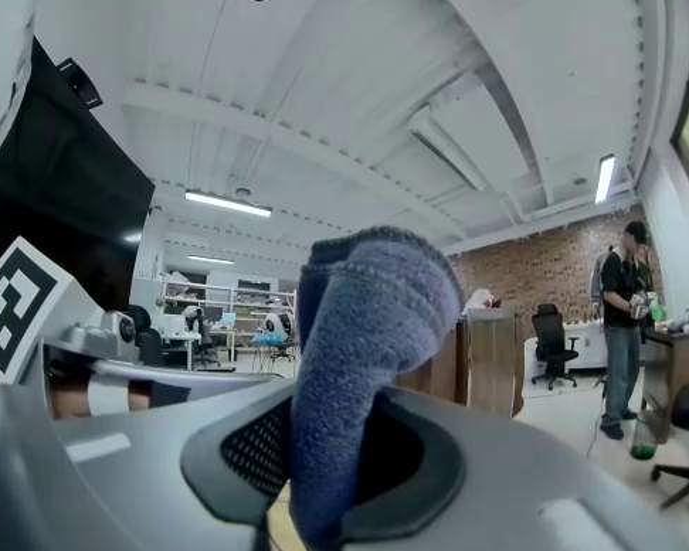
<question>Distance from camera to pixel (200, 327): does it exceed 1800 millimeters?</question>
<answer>yes</answer>
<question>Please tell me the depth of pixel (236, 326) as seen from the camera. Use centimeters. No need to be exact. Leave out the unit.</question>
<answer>463</answer>
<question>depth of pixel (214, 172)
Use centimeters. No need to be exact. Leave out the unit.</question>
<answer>235</answer>
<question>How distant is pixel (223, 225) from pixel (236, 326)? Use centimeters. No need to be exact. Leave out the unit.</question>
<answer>235</answer>
